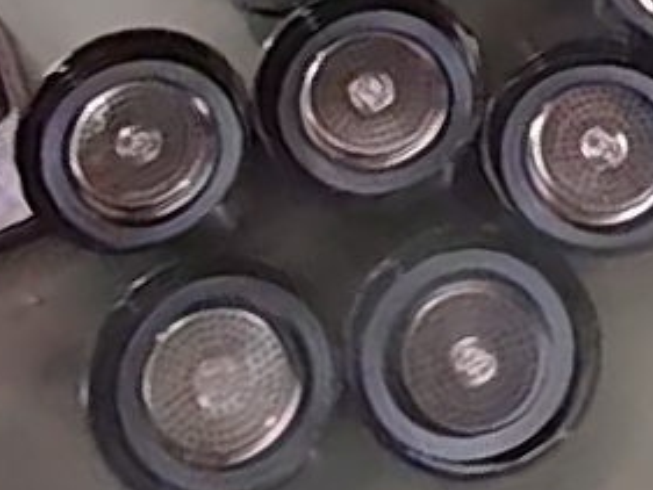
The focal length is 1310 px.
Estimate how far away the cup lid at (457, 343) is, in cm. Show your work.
Endpoints: (345, 355), (600, 355)
Real size ≈ 6.9 cm
Size in the image = 600 - 345 = 255 px
Depth = focal length · real size / size in the image = 1310 · 6.9 / 255 = 35.4 cm
